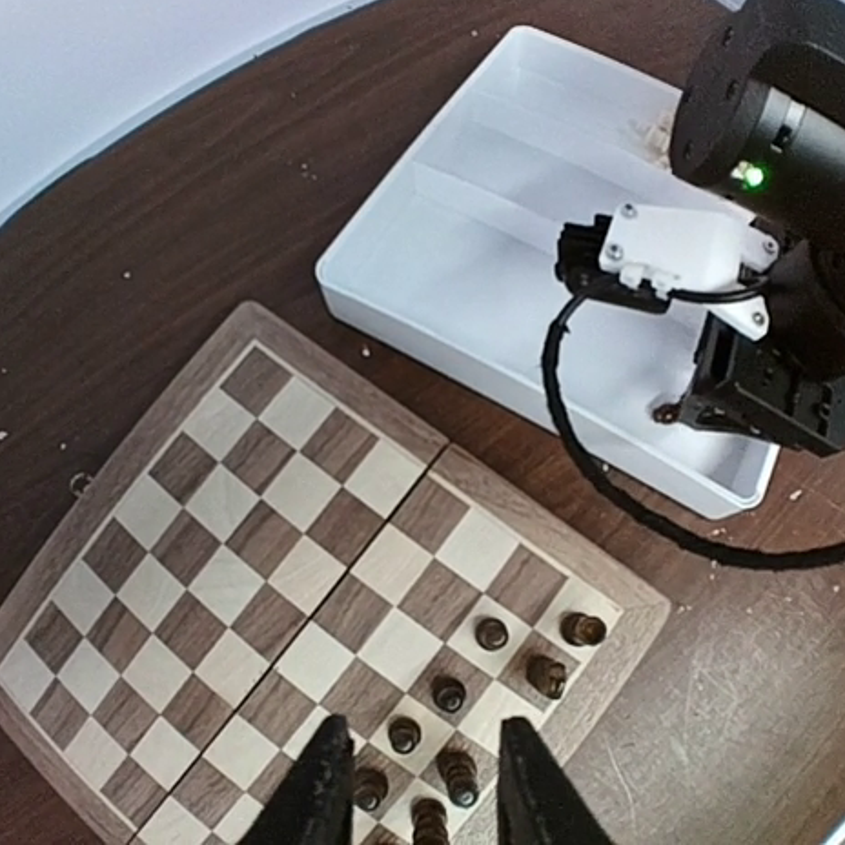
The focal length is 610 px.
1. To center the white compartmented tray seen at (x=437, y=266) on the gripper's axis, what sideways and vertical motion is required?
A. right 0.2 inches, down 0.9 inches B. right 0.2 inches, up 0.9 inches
B. right 0.2 inches, up 0.9 inches
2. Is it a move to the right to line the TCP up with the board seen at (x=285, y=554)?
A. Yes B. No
B. No
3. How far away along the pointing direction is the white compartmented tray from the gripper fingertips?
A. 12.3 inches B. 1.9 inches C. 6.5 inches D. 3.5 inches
A. 12.3 inches
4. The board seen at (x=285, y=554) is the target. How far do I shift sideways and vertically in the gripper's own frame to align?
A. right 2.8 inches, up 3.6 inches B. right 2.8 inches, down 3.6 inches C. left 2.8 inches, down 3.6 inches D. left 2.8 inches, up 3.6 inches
C. left 2.8 inches, down 3.6 inches
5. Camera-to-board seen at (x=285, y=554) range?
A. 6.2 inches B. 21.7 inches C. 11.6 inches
C. 11.6 inches
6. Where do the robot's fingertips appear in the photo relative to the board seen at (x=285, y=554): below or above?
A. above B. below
B. below
